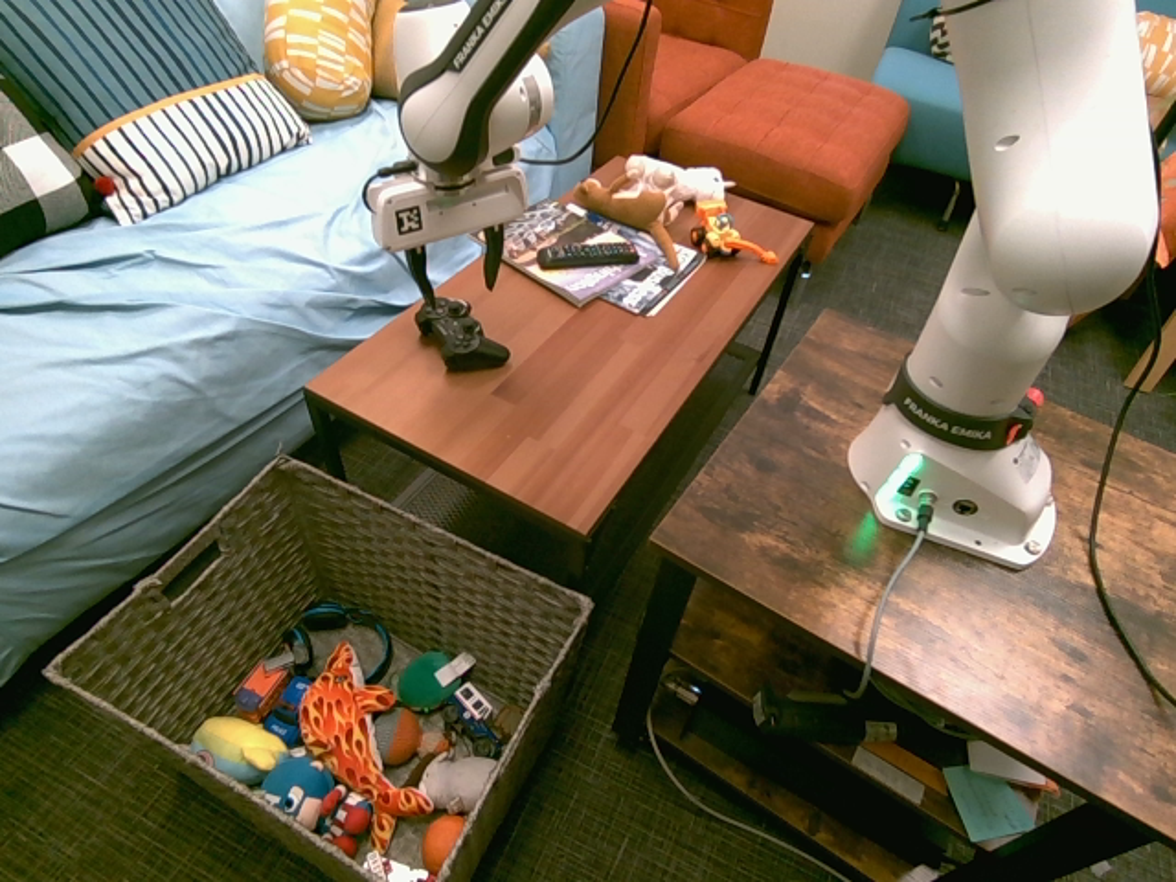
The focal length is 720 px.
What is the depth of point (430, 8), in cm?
71.9
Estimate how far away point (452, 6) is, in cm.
72.7
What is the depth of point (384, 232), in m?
0.84
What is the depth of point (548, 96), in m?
0.75
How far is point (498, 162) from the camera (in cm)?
85.6
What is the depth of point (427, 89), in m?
0.66
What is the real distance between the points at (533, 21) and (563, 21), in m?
0.03
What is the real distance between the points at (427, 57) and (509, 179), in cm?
18.2
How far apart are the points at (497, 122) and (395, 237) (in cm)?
22.7
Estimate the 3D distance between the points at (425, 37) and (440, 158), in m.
0.14
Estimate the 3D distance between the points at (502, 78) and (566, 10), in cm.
7.8
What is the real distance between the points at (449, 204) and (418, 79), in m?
0.21
